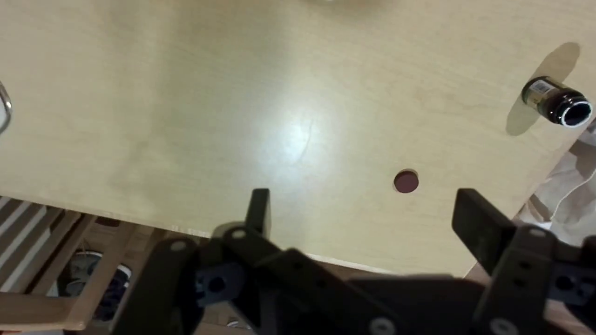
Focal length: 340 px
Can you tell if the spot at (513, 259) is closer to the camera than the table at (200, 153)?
Yes.
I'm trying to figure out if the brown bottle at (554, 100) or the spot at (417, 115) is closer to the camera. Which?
The brown bottle at (554, 100).
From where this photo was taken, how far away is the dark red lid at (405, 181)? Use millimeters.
585 millimeters.
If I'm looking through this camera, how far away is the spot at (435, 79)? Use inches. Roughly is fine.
19 inches.
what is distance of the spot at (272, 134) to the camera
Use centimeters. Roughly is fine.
54 centimeters.
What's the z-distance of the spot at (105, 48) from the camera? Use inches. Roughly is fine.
19 inches.
